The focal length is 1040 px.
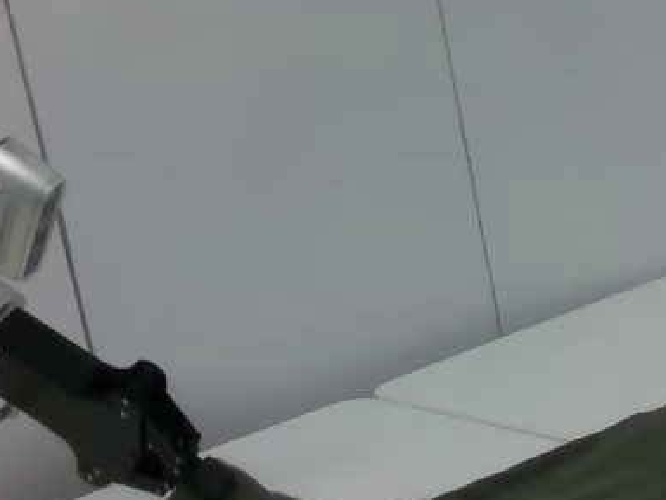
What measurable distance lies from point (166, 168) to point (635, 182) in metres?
0.53

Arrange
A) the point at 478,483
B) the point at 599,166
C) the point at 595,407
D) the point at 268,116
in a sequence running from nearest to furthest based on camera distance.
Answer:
the point at 478,483
the point at 595,407
the point at 268,116
the point at 599,166

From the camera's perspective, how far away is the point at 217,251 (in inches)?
36.10

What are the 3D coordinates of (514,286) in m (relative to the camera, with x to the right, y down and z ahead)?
(0.185, 0.037, 1.065)

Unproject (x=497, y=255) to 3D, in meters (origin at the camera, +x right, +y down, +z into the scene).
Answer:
(0.166, 0.005, 1.054)

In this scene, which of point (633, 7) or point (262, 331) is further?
point (633, 7)

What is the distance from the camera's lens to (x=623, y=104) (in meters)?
1.11

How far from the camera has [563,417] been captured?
0.76 m

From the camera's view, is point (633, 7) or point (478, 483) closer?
point (478, 483)

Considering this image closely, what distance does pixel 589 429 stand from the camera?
0.72 metres

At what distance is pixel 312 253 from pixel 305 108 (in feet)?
0.44

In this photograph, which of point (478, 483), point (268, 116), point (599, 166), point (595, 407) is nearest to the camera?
point (478, 483)

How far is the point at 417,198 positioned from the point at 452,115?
0.296 feet

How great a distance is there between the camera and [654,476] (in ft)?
2.03

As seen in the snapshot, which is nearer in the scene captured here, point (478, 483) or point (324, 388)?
point (478, 483)

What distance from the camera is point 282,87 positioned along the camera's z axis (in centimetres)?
93.6

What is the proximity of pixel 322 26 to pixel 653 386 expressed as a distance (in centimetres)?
42.7

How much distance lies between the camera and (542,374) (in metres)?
0.88

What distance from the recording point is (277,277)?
3.097 ft

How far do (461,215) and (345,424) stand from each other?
27.3cm

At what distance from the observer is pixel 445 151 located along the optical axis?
3.340ft

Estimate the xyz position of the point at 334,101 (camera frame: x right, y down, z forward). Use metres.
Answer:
(0.002, -0.137, 0.960)

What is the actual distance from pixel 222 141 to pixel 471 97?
266 millimetres
